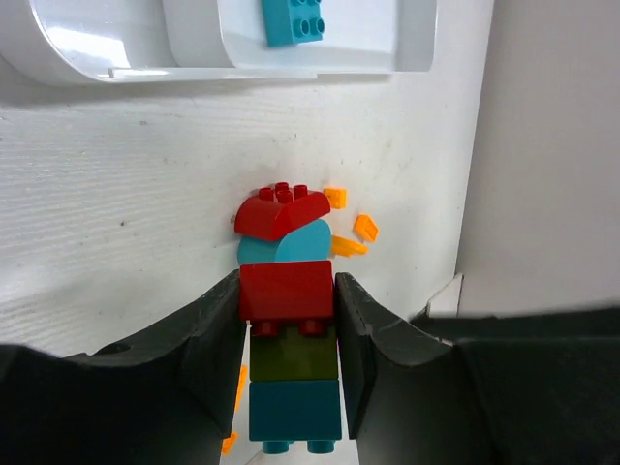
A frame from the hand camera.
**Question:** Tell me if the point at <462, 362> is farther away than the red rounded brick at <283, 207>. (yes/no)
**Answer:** no

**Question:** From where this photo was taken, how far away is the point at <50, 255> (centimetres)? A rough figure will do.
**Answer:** around 16 centimetres

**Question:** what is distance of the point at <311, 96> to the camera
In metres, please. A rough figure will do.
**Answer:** around 0.28 metres

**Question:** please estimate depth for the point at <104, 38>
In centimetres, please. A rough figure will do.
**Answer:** around 16 centimetres

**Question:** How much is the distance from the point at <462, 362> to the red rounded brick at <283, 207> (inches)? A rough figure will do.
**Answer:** around 8 inches

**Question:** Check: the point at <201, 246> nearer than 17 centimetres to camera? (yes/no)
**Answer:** no

